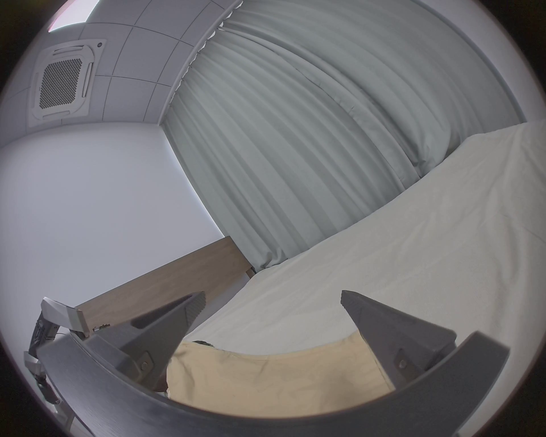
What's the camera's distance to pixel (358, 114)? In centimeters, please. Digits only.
66.0
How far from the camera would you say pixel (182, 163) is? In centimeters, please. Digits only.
151.7
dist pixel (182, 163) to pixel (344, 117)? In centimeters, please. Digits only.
169.3
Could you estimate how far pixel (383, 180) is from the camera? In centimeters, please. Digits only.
75.5
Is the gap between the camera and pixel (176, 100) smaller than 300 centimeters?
Yes.
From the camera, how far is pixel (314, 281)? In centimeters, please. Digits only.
51.6
